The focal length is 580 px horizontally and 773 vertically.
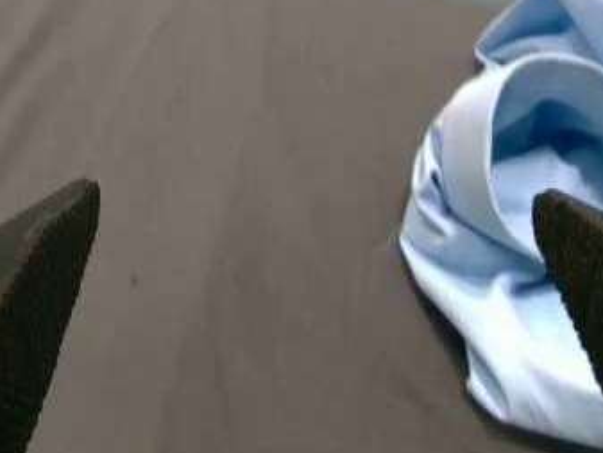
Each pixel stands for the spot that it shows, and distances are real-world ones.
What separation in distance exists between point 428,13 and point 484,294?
0.293 m

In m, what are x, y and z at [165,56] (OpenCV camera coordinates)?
(-0.088, -0.082, 0.366)

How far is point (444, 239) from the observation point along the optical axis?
0.943 ft

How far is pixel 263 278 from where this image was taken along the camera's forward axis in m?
0.288

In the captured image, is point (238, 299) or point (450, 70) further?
point (450, 70)

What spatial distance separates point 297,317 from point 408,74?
21.3 centimetres

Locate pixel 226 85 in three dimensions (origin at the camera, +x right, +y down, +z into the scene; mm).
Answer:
(-48, -68, 368)

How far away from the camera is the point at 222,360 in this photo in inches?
10.07

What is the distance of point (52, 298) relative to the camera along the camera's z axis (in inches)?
4.01

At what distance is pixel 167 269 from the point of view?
0.899ft

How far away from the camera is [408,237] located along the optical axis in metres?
0.311

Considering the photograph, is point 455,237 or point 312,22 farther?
point 312,22

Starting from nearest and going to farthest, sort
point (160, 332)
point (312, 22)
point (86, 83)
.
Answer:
1. point (160, 332)
2. point (86, 83)
3. point (312, 22)

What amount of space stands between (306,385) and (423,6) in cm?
34.9

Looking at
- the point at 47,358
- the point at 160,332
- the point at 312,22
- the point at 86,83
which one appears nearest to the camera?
the point at 47,358

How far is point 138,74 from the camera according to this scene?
34.8cm

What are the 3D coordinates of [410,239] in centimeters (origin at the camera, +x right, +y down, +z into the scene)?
(5.7, 0.5, 30.9)

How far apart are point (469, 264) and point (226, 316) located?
0.118m

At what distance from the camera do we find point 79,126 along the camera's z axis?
310 mm

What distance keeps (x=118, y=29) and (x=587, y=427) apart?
1.023 feet

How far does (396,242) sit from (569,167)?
0.323 ft

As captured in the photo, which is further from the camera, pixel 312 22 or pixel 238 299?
pixel 312 22

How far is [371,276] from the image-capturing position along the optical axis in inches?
12.16
